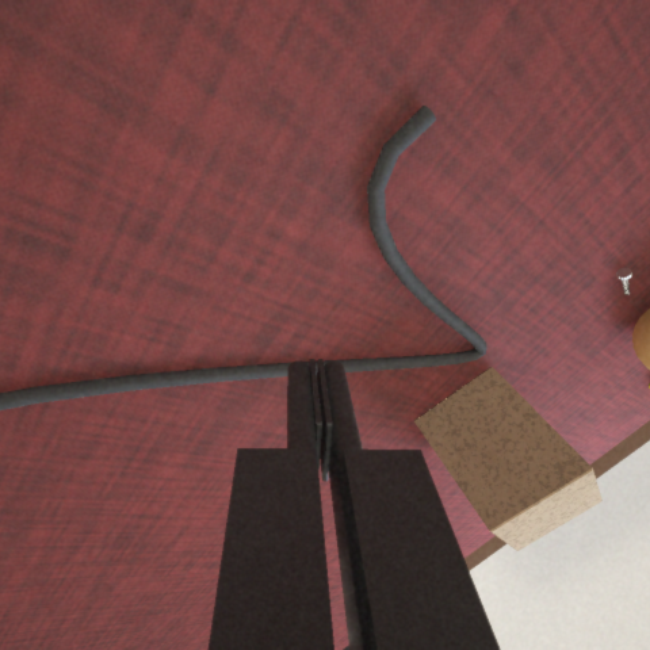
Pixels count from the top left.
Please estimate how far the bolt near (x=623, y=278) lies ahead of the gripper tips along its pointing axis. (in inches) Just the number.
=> 4.6
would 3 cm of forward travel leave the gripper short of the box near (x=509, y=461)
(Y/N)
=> Y
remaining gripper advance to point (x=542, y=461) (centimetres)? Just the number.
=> 5.6
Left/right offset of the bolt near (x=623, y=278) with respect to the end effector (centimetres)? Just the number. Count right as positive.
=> +18.8
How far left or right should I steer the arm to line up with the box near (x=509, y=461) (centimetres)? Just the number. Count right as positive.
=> +11.7
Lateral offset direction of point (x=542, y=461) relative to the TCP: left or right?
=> right
